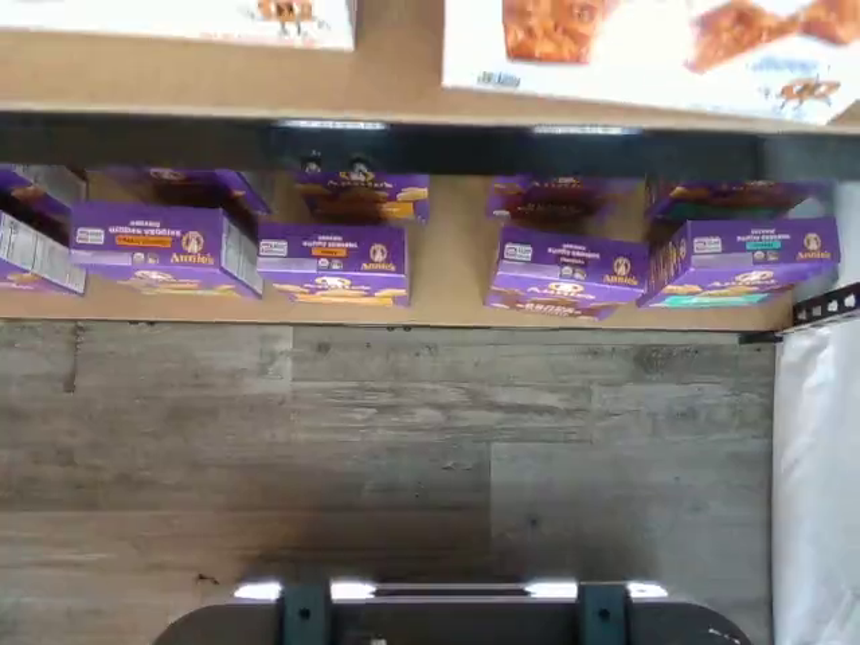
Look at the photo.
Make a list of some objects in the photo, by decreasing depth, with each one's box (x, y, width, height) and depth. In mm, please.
- purple snack box: [488, 175, 152, 45]; 854 mm
- purple snack box: [646, 180, 184, 42]; 852 mm
- purple snack box: [296, 172, 134, 51]; 838 mm
- purple snack box: [0, 164, 86, 63]; 837 mm
- purple snack box: [101, 167, 173, 52]; 823 mm
- purple snack box: [0, 211, 86, 85]; 804 mm
- purple snack box: [638, 218, 202, 90]; 748 mm
- purple snack box: [488, 226, 160, 94]; 741 mm
- purple snack box: [258, 223, 150, 83]; 740 mm
- purple snack box: [71, 202, 191, 95]; 737 mm
- white snack box: [442, 0, 418, 124]; 250 mm

